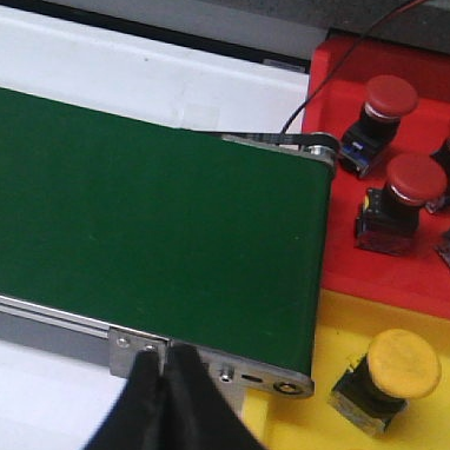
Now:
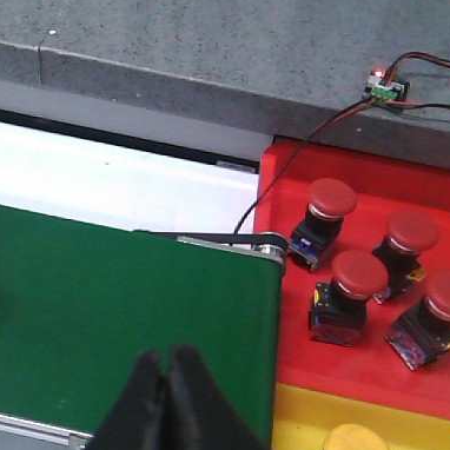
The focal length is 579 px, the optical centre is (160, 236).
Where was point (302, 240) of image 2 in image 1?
[353, 144]
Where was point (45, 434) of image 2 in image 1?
[84, 326]
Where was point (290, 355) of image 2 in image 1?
[333, 262]
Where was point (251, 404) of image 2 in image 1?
[294, 305]
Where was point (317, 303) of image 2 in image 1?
[366, 209]
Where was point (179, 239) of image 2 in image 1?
[224, 138]
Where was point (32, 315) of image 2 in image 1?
[70, 209]
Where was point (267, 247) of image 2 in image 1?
[318, 149]
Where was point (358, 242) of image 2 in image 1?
[414, 146]
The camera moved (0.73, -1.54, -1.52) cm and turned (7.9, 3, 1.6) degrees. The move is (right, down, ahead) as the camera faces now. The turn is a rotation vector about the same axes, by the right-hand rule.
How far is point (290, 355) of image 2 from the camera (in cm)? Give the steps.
Match in image 1: (333, 262)
Lens distortion: small
Corrected for the turn = (333, 262) rotated by (-7.9, -3, -1.6) degrees = (305, 338)
Parallax in y = 338 - 355 = -17 px
Pixels from centre = 338 - 236 = 102 px
Depth = (focal length × move down - pixels from centre × move ahead) / parallax = (579 × (-1.54) - 102 × (-1.52)) / (-17) = (-891.66 - (-155.04)) / (-17) = -736.62 / (-17) = 43.3 cm
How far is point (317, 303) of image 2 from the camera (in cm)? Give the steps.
Match in image 1: (366, 209)
Lens distortion: small
Corrected for the turn = (366, 209) rotated by (-7.9, -3, -1.6) degrees = (333, 284)
Parallax in y = 284 - 303 = -19 px
Pixels from centre = 284 - 236 = 48 px
Depth = (focal length × move down - pixels from centre × move ahead) / parallax = (579 × (-1.54) - 48 × (-1.52)) / (-19) = (-891.66 - (-72.96)) / (-19) = -818.7 / (-19) = 43.1 cm
